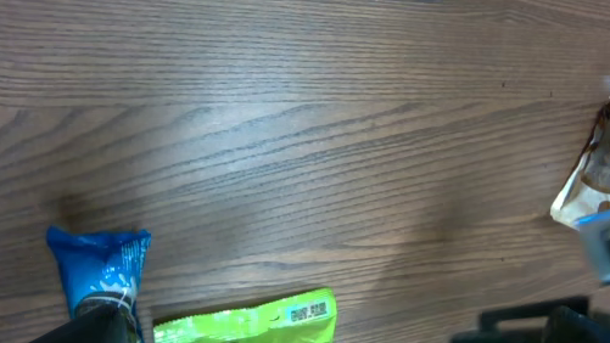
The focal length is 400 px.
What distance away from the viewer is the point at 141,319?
0.961 feet

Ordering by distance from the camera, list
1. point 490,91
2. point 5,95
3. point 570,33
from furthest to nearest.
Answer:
point 570,33 > point 490,91 > point 5,95

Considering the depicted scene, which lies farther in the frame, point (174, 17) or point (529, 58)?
point (529, 58)

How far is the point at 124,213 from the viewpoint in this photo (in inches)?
11.35

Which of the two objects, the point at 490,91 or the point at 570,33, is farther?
the point at 570,33

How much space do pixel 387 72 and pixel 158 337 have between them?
28.4cm

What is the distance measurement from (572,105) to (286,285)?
368 millimetres

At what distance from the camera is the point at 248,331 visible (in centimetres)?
31.1

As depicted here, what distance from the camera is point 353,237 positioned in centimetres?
34.5

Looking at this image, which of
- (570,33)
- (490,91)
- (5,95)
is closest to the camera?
(5,95)

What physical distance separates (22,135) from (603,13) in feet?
1.876

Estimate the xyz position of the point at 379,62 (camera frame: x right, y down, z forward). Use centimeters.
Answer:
(6.6, -9.5, 34.8)

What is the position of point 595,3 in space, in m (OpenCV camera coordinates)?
(0.328, -0.190, 0.431)

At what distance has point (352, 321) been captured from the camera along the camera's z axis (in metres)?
0.346

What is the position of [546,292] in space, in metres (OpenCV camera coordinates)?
(0.270, 0.135, 0.419)

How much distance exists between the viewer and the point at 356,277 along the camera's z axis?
0.346m

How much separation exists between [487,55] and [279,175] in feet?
0.793

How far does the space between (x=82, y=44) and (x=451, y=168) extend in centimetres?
31.8

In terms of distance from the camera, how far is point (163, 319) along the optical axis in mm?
298

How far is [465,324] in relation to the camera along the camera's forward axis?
15.16 inches

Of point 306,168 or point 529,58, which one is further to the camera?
point 529,58

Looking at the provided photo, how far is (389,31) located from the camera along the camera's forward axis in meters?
0.351

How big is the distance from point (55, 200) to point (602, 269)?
34.4cm
